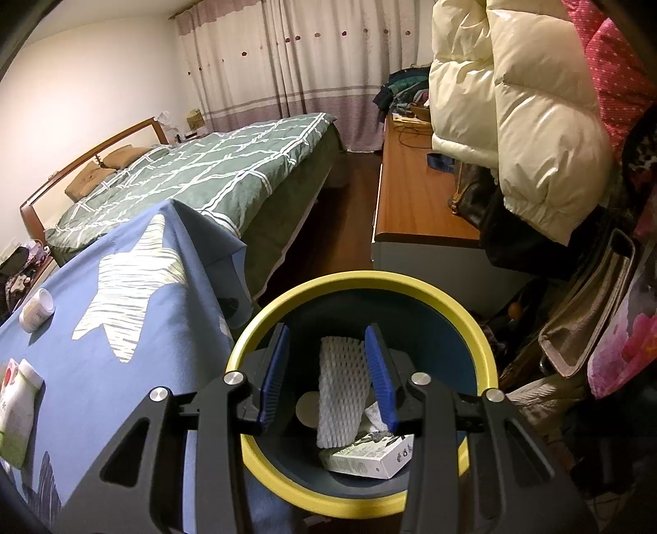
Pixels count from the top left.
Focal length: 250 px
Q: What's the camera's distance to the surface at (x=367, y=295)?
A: Around 27.0 cm.
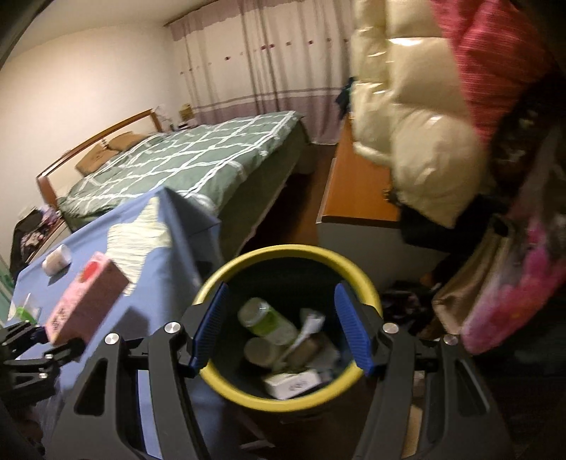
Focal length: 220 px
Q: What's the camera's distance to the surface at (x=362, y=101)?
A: Around 26.3 cm.
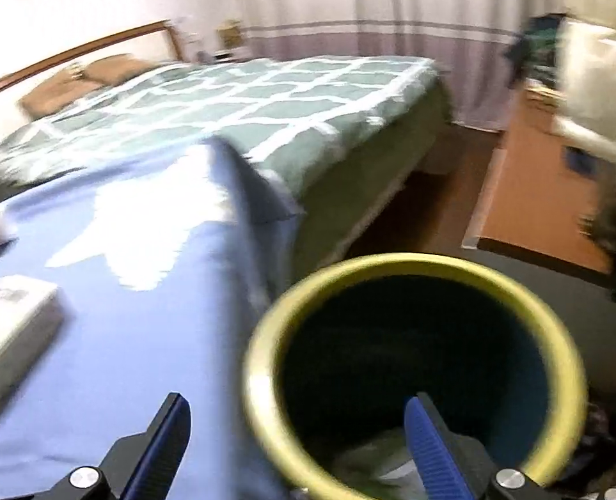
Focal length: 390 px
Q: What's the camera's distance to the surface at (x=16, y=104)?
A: Around 184.0 cm.
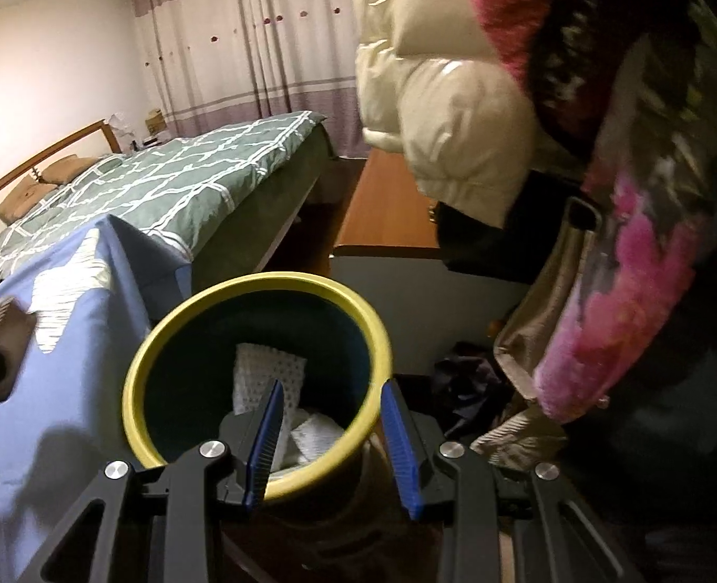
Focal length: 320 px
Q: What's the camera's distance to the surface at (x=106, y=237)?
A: Around 35.3 cm.
